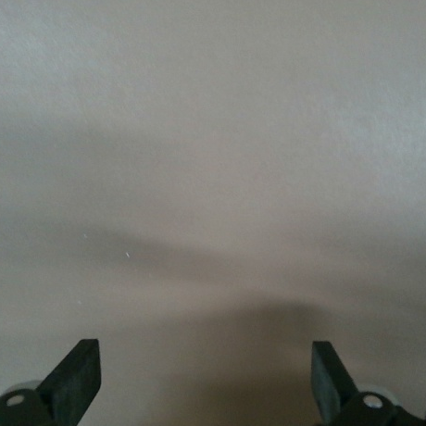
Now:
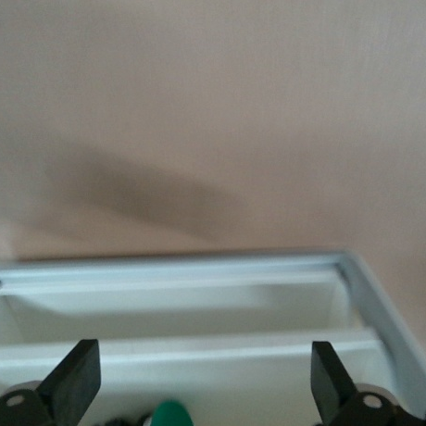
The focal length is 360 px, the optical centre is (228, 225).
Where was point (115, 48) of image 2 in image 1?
[202, 326]
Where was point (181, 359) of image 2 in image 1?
out of view
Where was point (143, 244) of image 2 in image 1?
out of view
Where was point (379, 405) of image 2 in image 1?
on the gripper
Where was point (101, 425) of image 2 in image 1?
out of view
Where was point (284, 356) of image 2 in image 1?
out of view
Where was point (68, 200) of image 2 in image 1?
out of view
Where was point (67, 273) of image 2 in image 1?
out of view
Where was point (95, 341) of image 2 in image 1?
on the gripper
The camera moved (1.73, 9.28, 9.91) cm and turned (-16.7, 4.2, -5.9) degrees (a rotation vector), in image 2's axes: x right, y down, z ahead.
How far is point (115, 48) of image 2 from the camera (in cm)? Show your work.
Match in image 1: (202, 326)
Lens distortion: small
Corrected for the turn = (202, 326) rotated by (16.7, -4.2, 5.9) degrees = (172, 215)
Shift in y = 215 − 48 = 167 px
Pixels from centre = 215 − 225 = -10 px
Depth = (focal length × move down − pixels from centre × move ahead) ÷ shift = (360 × 9.28 − (-10) × 9.91) ÷ 167 = (3340.8 − (-99.1)) ÷ 167 = 3439.9 ÷ 167 = 20.6 cm
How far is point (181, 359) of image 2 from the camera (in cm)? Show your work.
Match in image 1: out of view, so can't triangulate
Depth by eye ≈ 20.1 cm
